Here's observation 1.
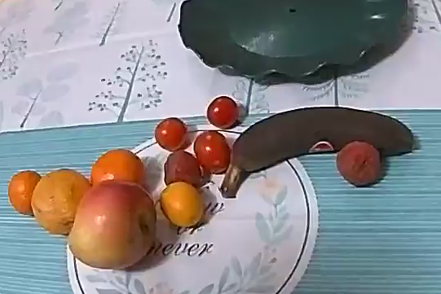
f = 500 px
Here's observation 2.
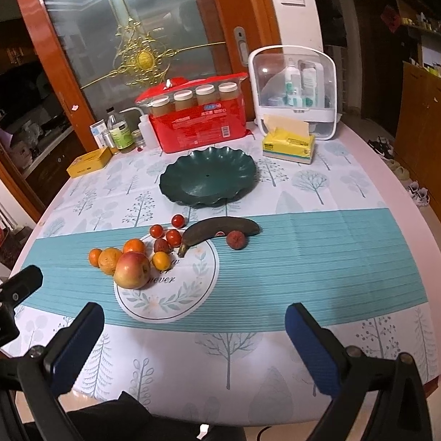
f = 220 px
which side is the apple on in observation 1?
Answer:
Left
